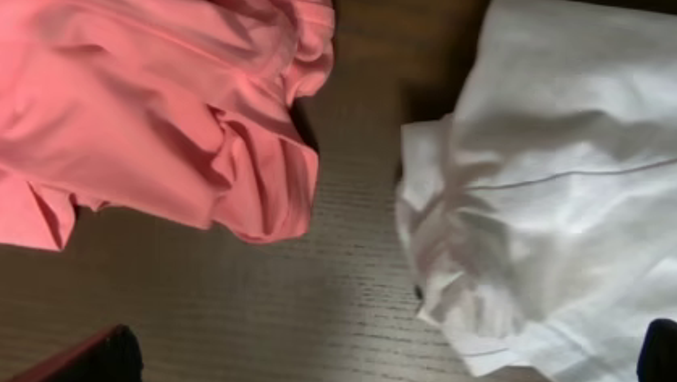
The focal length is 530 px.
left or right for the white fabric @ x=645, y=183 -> right
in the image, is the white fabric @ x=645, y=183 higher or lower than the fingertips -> higher
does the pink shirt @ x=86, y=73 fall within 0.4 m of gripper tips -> yep
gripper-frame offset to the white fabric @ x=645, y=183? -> right 0.118 m, down 0.037 m, forward 0.132 m
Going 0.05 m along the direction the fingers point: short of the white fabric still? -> yep
